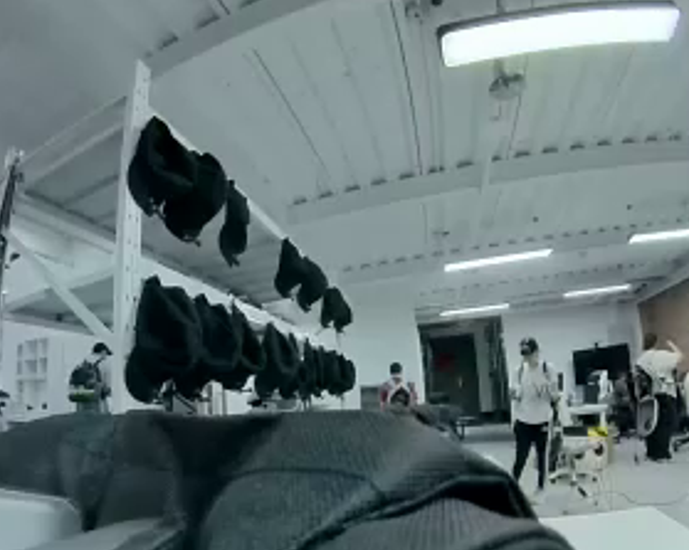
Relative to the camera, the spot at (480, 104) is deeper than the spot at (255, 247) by 3 ft.
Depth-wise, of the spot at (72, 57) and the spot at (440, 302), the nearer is the spot at (72, 57).
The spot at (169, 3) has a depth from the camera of 5 ft.
